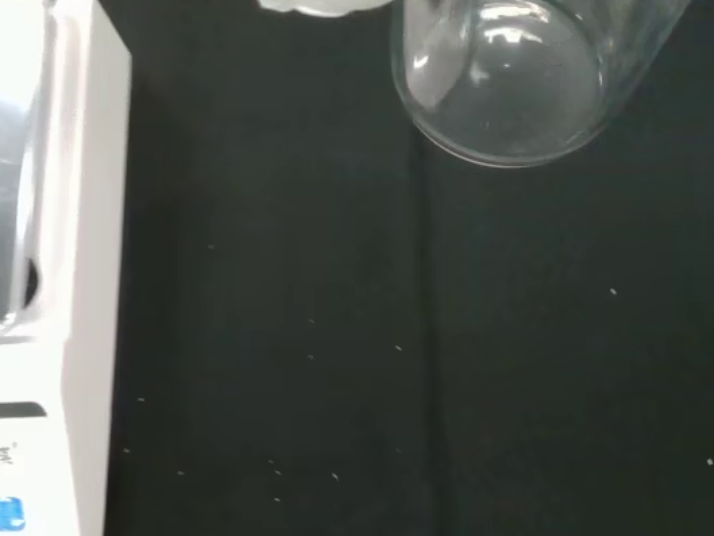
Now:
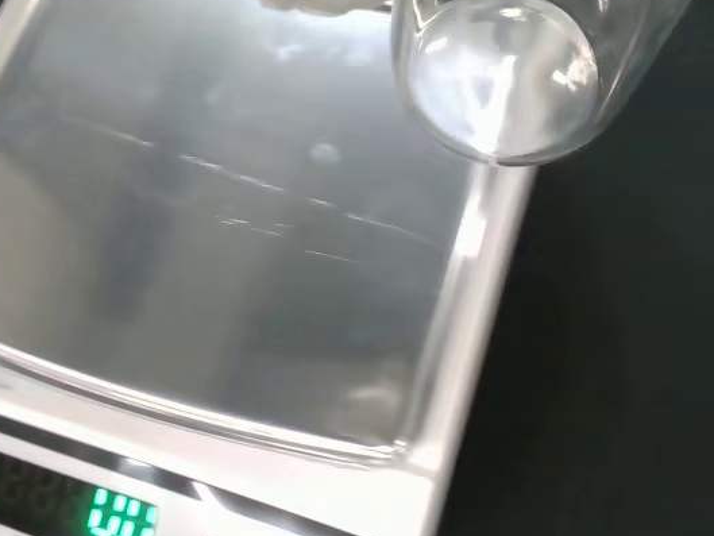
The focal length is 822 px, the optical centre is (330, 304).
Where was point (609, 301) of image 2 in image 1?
[212, 184]
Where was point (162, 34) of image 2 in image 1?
out of view
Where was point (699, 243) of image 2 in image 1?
[268, 121]
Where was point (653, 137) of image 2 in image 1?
[219, 51]
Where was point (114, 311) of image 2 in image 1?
out of view
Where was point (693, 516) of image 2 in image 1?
[302, 320]
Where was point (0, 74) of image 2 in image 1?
out of view
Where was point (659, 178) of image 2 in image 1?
[229, 81]
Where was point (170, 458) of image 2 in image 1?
out of view
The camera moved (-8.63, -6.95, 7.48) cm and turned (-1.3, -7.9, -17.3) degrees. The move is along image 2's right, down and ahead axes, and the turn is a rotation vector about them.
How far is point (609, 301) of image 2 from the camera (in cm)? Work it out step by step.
In image 1: (212, 184)
Lens distortion: small
Without the rotation = (212, 184) rotated by (1.3, 7.9, 17.3) degrees = (368, 153)
Disparity in x = 368 - 609 = -241 px
Pixels from centre = 368 - 330 = 38 px
Depth = (focal length * move right - pixels from centre * move ahead) / disparity = (822 * (-8.63) - 38 * 7.48) / (-241) = (-7093.86 - 284.24) / (-241) = -7378.1 / (-241) = 30.6 cm
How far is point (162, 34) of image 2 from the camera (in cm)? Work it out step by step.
In image 1: out of view, so can't triangulate
Depth ≈ 28.8 cm
